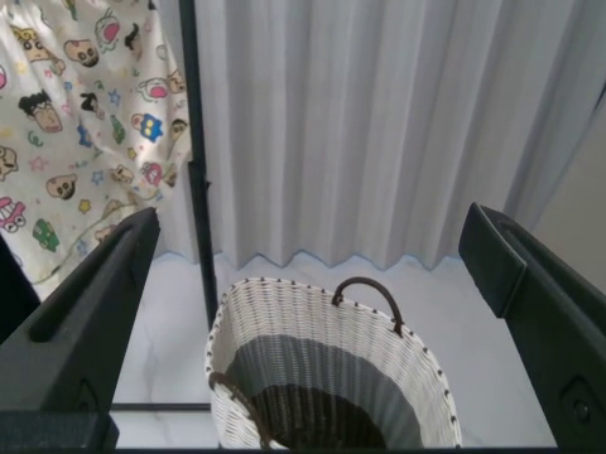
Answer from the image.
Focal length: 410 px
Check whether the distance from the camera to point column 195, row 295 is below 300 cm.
Yep.
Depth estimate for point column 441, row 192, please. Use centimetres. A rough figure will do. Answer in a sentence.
The distance from the camera to point column 441, row 192 is 150 cm.
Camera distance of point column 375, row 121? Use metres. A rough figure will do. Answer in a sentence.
From the lens, point column 375, row 121 is about 1.36 m away.
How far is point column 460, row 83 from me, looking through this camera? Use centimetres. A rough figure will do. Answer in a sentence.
The distance from the camera to point column 460, row 83 is 132 cm.
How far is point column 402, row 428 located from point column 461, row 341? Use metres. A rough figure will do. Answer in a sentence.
Point column 461, row 341 lies at a distance from point column 402, row 428 of about 0.68 m.
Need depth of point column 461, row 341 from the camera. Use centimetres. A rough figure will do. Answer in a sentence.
From the lens, point column 461, row 341 is about 138 cm away.
